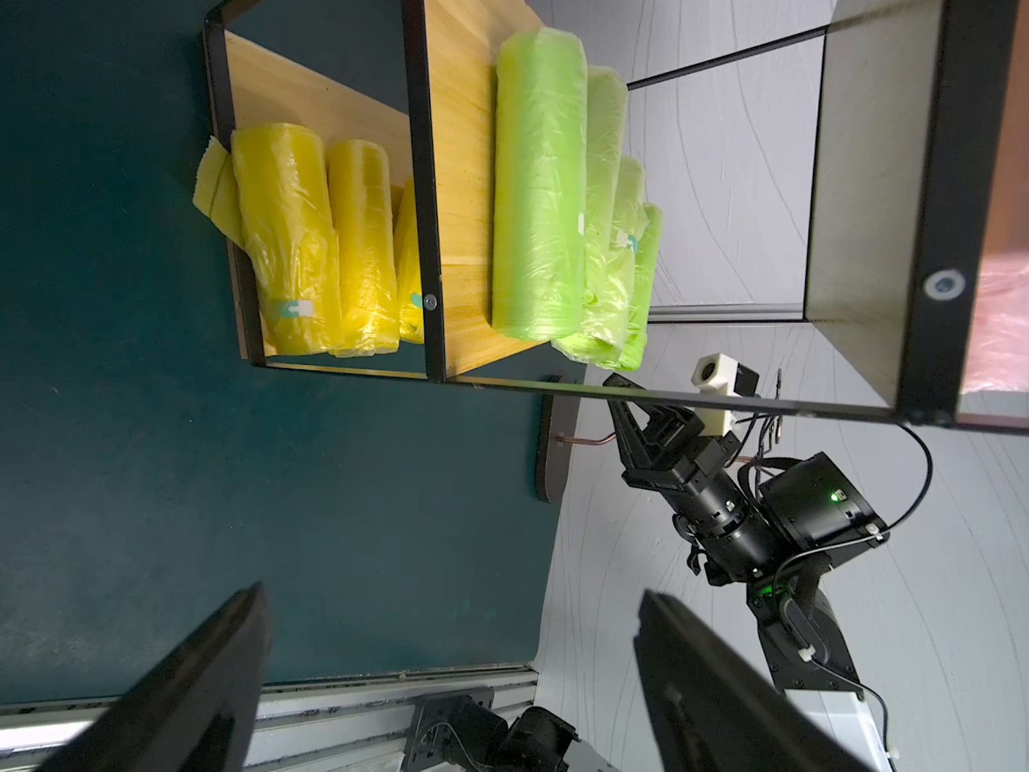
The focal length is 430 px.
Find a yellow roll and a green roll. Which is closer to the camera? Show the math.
Yellow roll: at (357, 159), depth ≈ 30.6 cm
Green roll: at (541, 62), depth ≈ 20.2 cm
Compare the depths: 20.2 < 30.6
Closer: green roll
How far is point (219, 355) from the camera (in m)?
0.289
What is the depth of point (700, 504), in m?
0.370
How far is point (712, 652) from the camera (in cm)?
7.2
